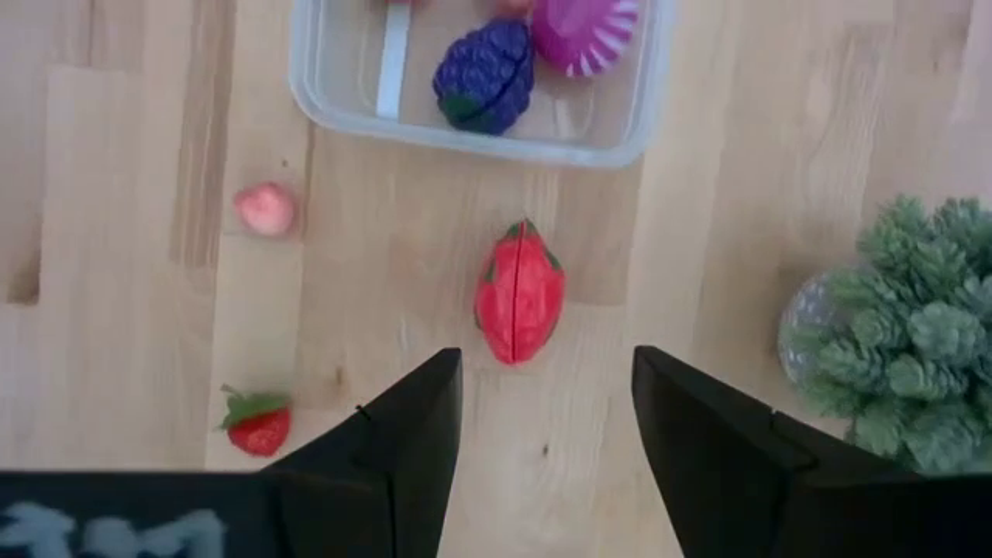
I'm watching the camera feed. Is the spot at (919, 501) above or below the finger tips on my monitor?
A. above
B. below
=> B
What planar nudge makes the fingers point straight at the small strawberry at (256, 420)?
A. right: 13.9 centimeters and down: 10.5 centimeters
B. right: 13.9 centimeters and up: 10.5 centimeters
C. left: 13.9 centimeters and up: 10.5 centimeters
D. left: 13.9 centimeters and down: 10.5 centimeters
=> D
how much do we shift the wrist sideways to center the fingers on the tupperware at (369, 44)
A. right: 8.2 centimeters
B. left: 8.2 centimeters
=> B
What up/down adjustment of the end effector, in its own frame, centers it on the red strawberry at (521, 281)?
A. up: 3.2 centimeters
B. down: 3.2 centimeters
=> B
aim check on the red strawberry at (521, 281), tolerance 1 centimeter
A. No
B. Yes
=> A
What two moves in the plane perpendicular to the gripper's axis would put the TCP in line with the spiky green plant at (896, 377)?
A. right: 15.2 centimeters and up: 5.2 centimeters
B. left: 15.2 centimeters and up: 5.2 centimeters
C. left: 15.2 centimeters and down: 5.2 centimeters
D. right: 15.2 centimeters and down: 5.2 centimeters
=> D
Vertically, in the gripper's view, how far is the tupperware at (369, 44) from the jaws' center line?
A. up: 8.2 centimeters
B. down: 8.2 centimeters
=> A
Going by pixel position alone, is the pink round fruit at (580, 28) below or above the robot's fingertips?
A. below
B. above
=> B
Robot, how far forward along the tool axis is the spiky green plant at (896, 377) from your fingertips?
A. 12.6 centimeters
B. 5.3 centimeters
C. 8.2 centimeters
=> C
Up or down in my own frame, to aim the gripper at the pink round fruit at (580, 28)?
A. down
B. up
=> B
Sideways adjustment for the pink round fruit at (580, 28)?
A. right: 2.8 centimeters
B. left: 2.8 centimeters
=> A
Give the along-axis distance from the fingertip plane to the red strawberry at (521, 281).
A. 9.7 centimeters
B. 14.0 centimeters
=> B
